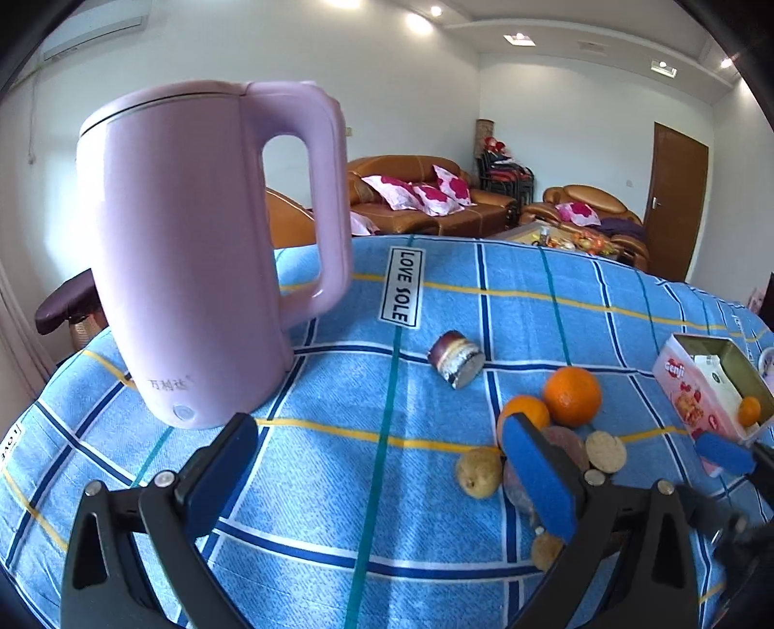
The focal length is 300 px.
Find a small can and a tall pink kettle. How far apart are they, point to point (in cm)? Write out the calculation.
Small can: at (458, 359), depth ≈ 19.9 cm
Tall pink kettle: at (170, 167), depth ≈ 9.8 cm
Offset in the image plane ≈ 18.1 cm
Depth offset = 19.9 - 9.8 = 10.1 cm
Straight-line distance = √(offset in the image plane² + depth offset²) = √(18.1² + 10.1²) = 20.7 cm
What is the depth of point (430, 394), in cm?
20.3
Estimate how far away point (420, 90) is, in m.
2.441
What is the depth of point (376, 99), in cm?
215.7
